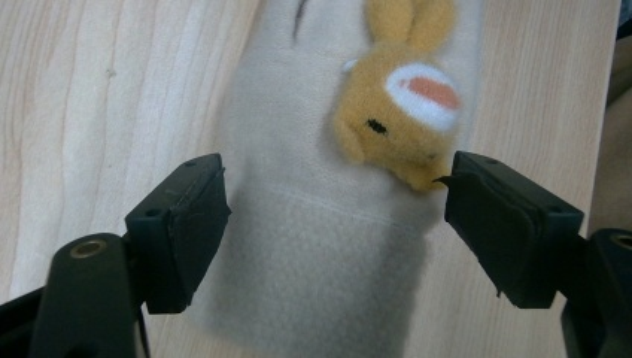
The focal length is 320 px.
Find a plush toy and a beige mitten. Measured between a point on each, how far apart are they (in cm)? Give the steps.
Plush toy: at (400, 103), depth ≈ 9.0 cm
Beige mitten: at (306, 293), depth ≈ 10.2 cm
Gap in the image plane ≈ 6.3 cm
Depth gap = 10.2 - 9.0 = 1.2 cm
Total distance = √(gap in the image plane² + depth gap²) = √(6.3² + 1.2²) = 6.4 cm
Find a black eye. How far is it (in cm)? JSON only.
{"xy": [374, 124], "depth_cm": 9.3}
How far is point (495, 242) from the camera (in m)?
0.08
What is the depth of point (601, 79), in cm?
16.8
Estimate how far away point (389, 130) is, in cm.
9.2
